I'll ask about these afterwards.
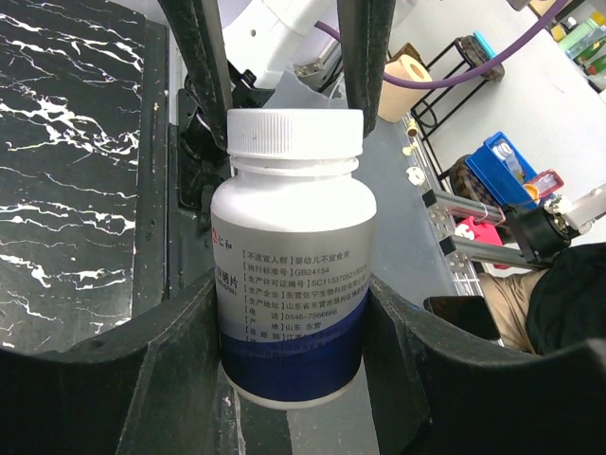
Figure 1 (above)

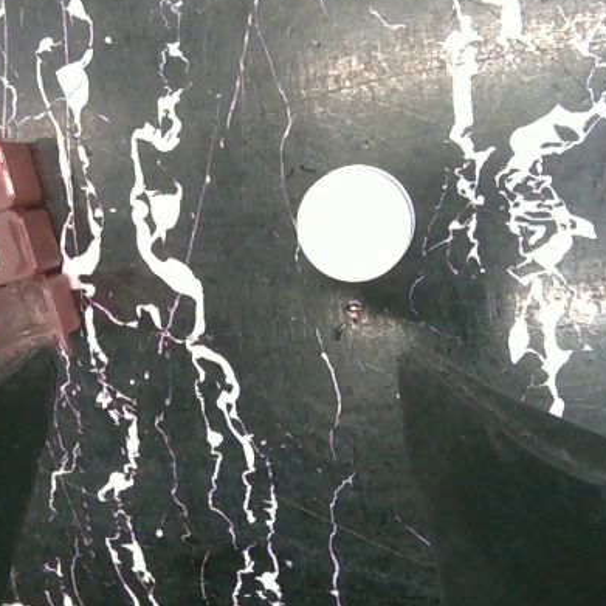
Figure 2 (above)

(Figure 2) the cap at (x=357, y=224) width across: 4.0 centimeters
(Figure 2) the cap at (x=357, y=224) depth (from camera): 20.6 centimeters
